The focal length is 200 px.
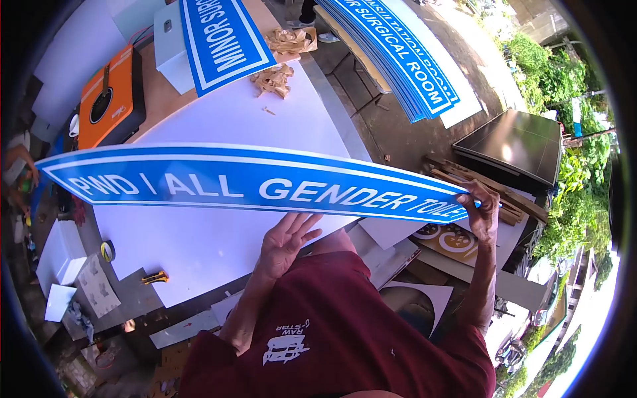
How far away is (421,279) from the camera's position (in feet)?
3.352

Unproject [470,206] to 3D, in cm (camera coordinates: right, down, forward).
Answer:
(27.7, 0.2, 28.0)

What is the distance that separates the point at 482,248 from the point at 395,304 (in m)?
0.871

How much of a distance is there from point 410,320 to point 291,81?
1129 mm

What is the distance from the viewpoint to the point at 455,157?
1.573 m

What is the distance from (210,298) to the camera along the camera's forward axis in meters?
1.252

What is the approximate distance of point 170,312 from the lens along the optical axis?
1201 mm

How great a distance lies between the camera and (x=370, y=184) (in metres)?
0.263

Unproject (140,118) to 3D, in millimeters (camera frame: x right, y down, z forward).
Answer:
(-628, -314, 487)

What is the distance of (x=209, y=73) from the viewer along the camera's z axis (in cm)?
36.1

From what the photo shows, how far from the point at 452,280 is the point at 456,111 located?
86.6 cm

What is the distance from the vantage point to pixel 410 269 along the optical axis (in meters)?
1.118

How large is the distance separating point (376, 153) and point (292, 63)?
1.041 m

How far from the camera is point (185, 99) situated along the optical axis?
0.532 metres

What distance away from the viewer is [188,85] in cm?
46.9

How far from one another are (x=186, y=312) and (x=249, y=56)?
1721 millimetres

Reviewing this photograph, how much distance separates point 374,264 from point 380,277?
95 millimetres

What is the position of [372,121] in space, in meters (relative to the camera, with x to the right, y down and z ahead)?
(0.456, -0.647, 1.442)

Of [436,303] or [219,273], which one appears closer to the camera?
[219,273]
